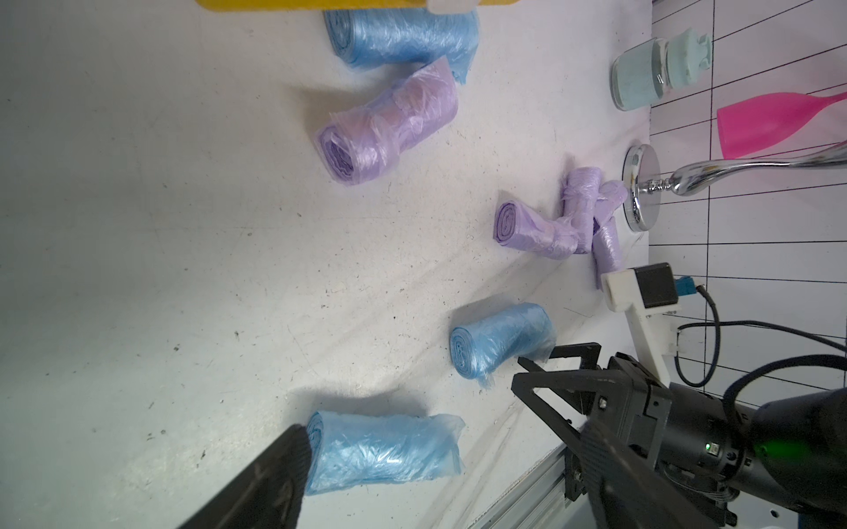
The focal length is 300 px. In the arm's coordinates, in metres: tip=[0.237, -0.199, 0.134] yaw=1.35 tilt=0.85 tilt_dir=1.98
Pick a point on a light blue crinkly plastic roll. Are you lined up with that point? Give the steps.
Light blue crinkly plastic roll: at (395, 448)
Spot straight below the gripper: (307, 351)
Gap right in the image: about 0.043 m
Gap up in the image: about -0.058 m
Image right, in the arm's axes = (cos(yaw), sin(yaw)) = (cos(1.35), sin(1.35)) = (0.219, 0.976)
Image up, in the arm's axes = (-sin(yaw), cos(yaw)) = (-0.976, 0.219)
Move = gap right * image right + gap up * image up = 0.043 * (0.219, 0.976) + (-0.058) * (-0.976, 0.219) = (0.066, 0.029) m
Target = tip + move = (0.237, -0.199) + (0.066, 0.029) = (0.303, -0.170) m
Length of the move = sqrt(0.066^2 + 0.029^2) = 0.072 m
Lined up (within 0.02 m)? 0.072 >= 0.02, so no
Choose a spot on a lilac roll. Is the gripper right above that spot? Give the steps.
Lilac roll: at (366, 136)
Spot straight below the gripper: (307, 351)
Gap right in the image: about 0.019 m
Gap up in the image: about 0.116 m
Image right, in the arm's axes = (cos(yaw), sin(yaw)) = (cos(1.35), sin(1.35)) = (0.219, 0.976)
Image up, in the arm's axes = (-sin(yaw), cos(yaw)) = (-0.976, 0.219)
Move = gap right * image right + gap up * image up = 0.019 * (0.219, 0.976) + 0.116 * (-0.976, 0.219) = (-0.109, 0.044) m
Target = tip + move = (0.237, -0.199) + (-0.109, 0.044) = (0.128, -0.155) m
Length of the move = sqrt((-0.109)^2 + 0.044^2) = 0.118 m
Lined up (within 0.02 m)? 0.118 >= 0.02, so no
